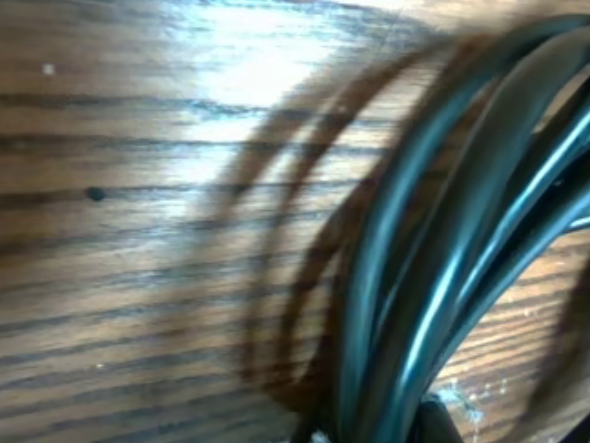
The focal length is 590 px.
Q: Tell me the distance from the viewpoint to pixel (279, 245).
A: 9.0 centimetres
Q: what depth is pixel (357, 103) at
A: 8.7 centimetres
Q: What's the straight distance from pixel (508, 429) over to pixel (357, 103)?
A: 7.8 centimetres
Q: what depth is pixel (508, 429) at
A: 12.0 centimetres
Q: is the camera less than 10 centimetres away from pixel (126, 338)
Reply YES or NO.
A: YES
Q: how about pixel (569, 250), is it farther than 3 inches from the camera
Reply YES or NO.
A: YES
